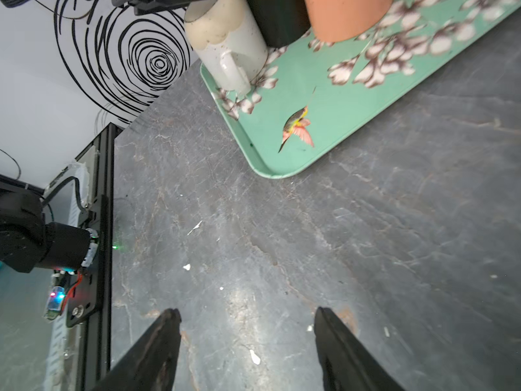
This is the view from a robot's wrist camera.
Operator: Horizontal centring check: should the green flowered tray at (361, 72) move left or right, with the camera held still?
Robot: Left.
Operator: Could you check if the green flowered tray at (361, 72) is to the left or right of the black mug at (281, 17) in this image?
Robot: Right.
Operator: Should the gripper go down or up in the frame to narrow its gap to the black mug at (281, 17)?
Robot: Up.
